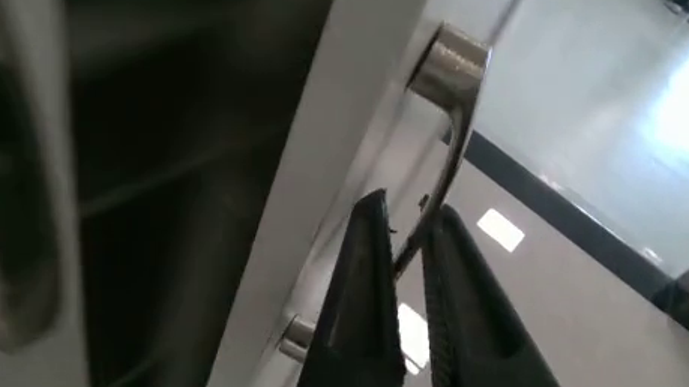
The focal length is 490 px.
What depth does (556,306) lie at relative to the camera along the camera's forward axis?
3.548 ft

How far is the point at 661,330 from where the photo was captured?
3.742 ft

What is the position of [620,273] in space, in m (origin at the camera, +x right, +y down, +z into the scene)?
(0.722, 0.209, 1.238)

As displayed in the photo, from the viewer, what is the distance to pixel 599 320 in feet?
3.597

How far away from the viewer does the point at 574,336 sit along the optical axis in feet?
3.393

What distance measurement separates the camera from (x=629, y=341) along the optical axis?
3.546 ft

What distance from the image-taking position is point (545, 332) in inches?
40.02

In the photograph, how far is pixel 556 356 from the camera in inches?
38.62

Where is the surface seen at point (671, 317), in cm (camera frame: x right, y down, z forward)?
(82.7, 31.2, 118.0)

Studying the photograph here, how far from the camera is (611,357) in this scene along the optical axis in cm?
102.4

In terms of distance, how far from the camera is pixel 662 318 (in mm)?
1175
